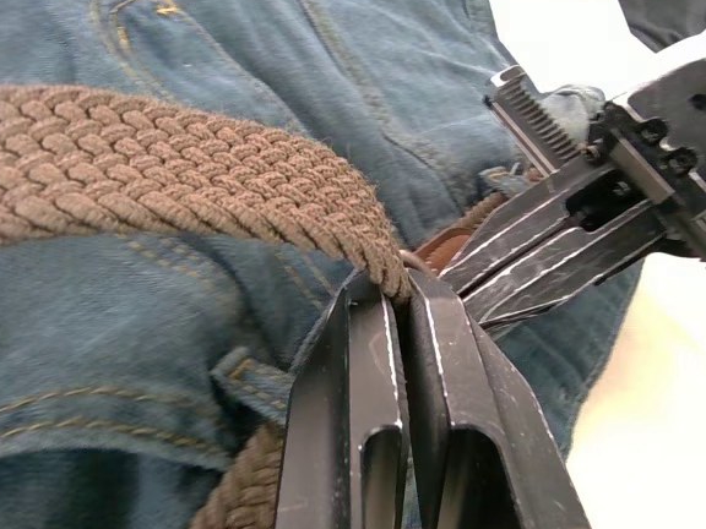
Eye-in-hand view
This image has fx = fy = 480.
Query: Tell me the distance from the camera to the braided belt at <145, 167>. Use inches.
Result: 2.5
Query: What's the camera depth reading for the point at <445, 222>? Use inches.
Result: 7.6
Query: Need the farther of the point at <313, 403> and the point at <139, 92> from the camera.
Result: point at <139, 92>
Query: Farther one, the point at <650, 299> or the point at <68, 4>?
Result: point at <650, 299>
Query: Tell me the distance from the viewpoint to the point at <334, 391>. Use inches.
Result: 2.5
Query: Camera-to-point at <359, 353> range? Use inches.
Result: 2.6
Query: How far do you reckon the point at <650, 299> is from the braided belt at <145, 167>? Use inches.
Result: 9.7
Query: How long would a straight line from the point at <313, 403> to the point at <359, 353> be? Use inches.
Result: 0.4
